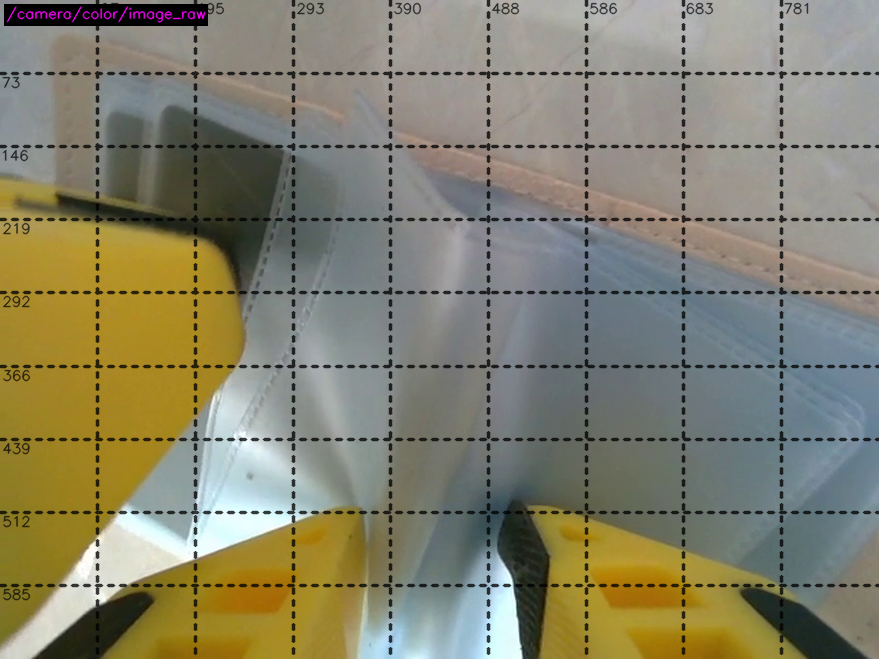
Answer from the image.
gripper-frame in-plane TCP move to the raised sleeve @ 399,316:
left by 7mm; up by 36mm
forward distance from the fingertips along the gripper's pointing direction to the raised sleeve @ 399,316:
11mm
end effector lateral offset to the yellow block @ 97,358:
left by 30mm
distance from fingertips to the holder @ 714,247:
63mm
